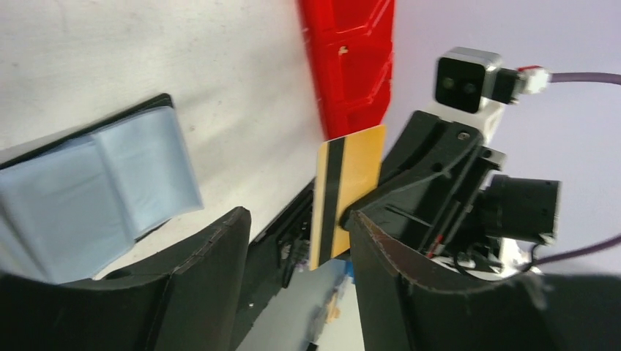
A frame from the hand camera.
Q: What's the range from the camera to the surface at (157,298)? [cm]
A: Approximately 6.3 centimeters.
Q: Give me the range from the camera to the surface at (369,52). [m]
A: Maybe 0.560 meters.
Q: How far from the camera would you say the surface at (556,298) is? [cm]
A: 3.1 centimeters from the camera.
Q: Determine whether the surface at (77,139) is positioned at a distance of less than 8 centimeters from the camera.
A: Nope.
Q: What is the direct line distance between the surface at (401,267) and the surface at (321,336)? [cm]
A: ~95.5 centimeters
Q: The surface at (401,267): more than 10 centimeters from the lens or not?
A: Nope.
